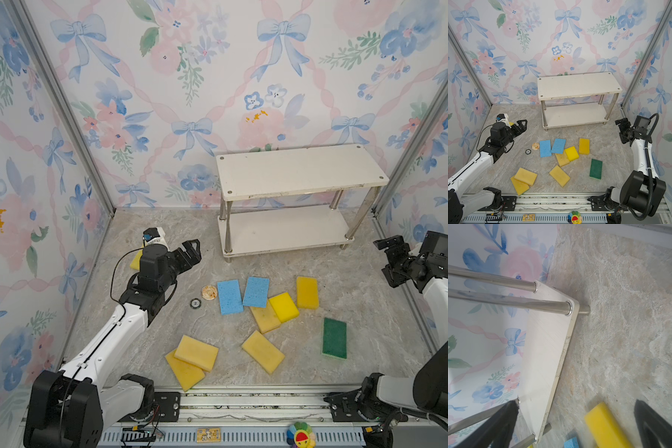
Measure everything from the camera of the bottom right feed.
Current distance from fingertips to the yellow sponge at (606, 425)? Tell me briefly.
238 mm in a straight line.

